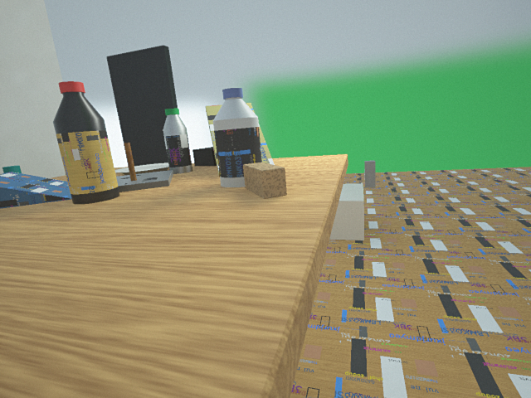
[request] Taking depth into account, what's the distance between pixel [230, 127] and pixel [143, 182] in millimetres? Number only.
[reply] 214
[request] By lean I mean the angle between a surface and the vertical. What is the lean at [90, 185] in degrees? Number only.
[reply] 0
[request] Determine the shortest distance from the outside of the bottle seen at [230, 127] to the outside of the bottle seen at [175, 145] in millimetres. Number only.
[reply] 207
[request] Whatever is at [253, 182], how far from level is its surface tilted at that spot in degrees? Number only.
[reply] 90
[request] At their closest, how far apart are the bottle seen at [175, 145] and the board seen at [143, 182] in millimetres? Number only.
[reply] 13
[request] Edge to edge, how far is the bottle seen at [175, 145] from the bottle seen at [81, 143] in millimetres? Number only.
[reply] 195
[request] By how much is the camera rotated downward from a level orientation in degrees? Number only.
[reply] 13
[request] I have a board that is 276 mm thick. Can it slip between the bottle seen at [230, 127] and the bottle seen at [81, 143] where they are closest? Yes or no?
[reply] no
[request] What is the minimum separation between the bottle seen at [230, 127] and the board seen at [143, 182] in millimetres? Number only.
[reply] 98
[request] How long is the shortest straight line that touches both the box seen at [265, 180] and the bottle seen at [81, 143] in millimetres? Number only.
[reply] 198
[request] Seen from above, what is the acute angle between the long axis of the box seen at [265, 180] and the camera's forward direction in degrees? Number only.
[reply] 19
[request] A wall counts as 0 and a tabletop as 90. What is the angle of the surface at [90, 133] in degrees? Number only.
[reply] 0
